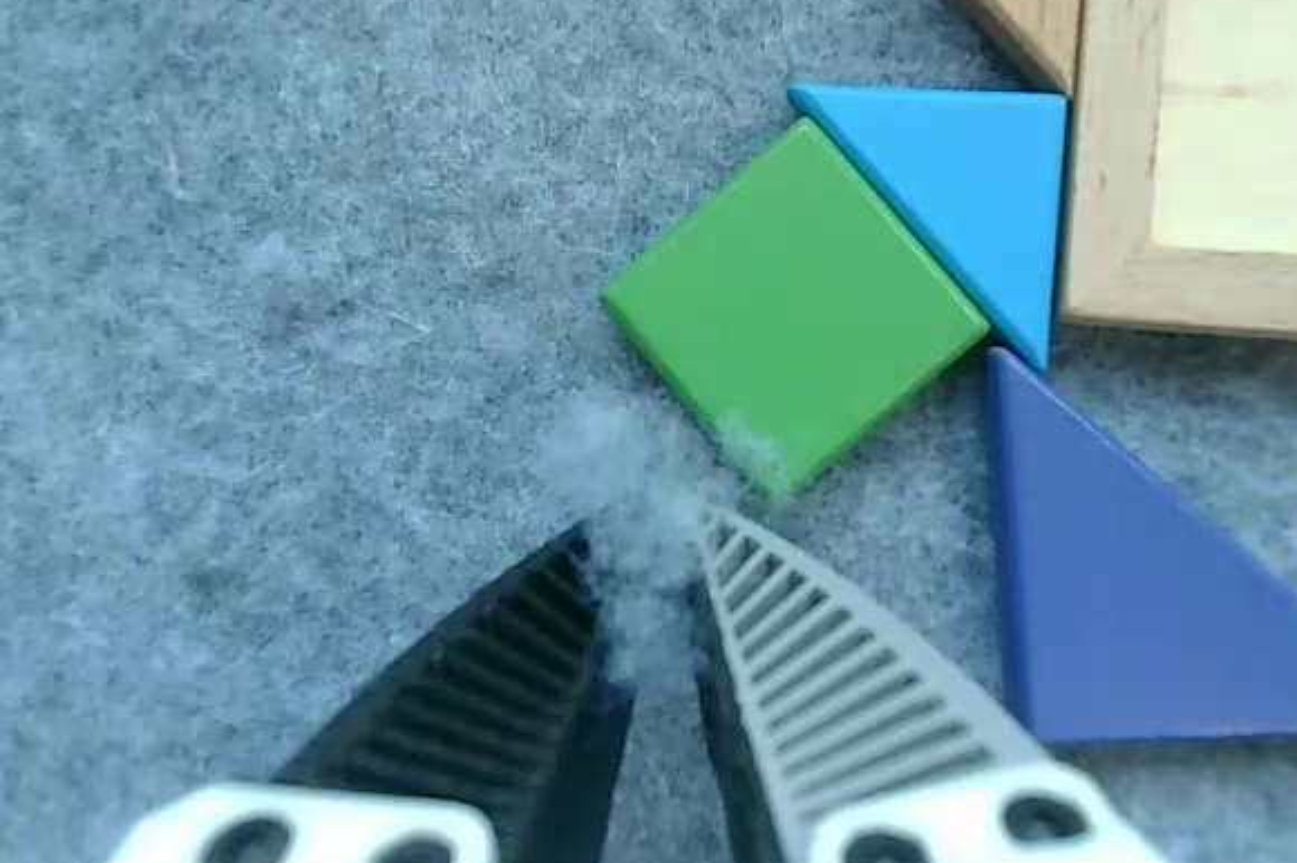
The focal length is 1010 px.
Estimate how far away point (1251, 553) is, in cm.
11.4
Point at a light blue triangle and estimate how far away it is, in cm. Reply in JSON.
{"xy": [967, 164], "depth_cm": 12.1}
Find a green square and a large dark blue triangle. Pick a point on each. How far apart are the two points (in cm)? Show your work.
Green square: pixel (788, 309), depth ≈ 12.1 cm
Large dark blue triangle: pixel (1150, 629), depth ≈ 11.5 cm
Gap in the image plane ≈ 5.4 cm
Depth gap = 12.1 − 11.5 = 0.6 cm
Distance = √(gap in the image plane² + depth gap²) = √(5.4² + 0.6²) = 5.4 cm
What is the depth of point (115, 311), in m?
0.14
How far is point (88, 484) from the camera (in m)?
0.14
